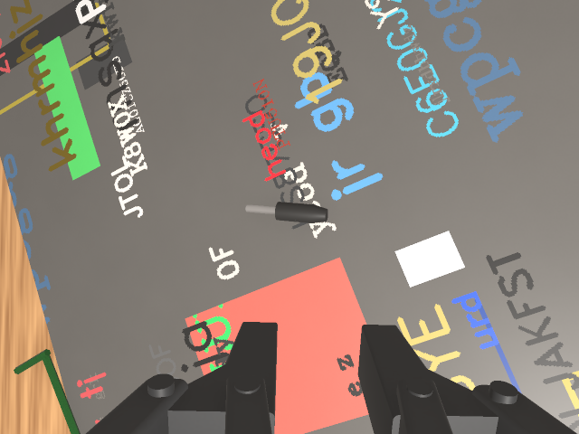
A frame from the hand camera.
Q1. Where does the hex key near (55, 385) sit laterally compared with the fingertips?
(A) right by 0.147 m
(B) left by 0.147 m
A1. (B)

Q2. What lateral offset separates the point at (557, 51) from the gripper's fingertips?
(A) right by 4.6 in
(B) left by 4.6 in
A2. (A)

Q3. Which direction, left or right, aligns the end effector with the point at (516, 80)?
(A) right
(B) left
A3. (A)

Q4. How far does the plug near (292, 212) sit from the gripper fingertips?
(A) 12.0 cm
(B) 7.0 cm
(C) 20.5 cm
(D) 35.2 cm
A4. (A)

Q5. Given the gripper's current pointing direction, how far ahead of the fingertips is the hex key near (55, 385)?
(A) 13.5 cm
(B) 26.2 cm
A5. (A)

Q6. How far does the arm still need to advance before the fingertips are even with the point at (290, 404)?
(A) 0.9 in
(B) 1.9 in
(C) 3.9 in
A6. (C)

